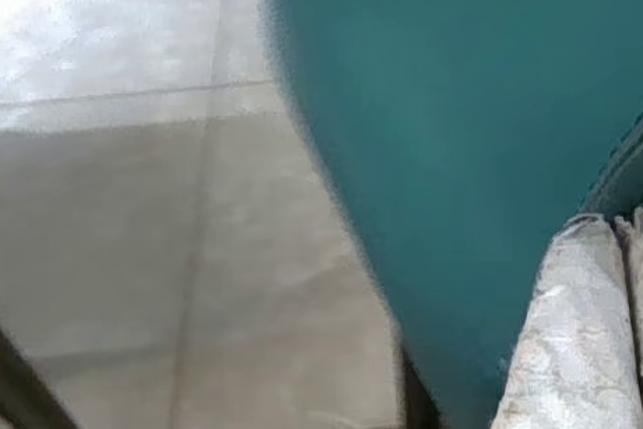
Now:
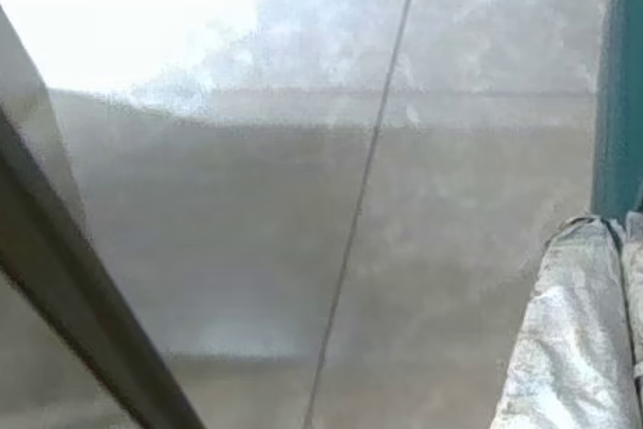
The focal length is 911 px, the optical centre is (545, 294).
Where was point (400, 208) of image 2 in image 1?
[244, 192]
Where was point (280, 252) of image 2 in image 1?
[126, 247]
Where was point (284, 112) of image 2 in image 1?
[113, 113]
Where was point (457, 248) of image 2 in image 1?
[306, 222]
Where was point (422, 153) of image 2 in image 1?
[260, 137]
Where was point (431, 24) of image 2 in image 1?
[254, 15]
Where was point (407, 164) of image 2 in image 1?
[246, 150]
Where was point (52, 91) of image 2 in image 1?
out of view
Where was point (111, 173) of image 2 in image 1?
out of view
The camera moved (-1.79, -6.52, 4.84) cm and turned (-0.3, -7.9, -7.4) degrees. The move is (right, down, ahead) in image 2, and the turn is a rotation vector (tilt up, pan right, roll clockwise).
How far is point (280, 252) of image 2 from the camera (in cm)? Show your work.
Same point in image 1: (126, 247)
Lens distortion: small
With the camera's turn undone = (126, 247) rotated by (0.3, 7.9, 7.4) degrees = (279, 202)
Shift in y = 202 − 252 = -50 px
Pixels from centre = 202 − 294 = -92 px
Depth = (focal length × move down − pixels from centre × move ahead) / shift = (911 × (-6.52) − (-92) × 4.84) / (-50) = (-5939.72 − (-445.28)) / (-50) = -5494.44 / (-50) = 109.9 cm
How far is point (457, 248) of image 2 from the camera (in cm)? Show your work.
Same point in image 1: (306, 222)
Lens distortion: small
With the camera's turn undone = (306, 222) rotated by (0.3, 7.9, 7.4) degrees = (447, 198)
Shift in y = 198 − 248 = -50 px
Pixels from centre = 198 − 294 = -96 px
Depth = (focal length × move down − pixels from centre × move ahead) / shift = (911 × (-6.52) − (-96) × 4.84) / (-50) = (-5939.72 − (-464.64)) / (-50) = -5475.08 / (-50) = 109.5 cm
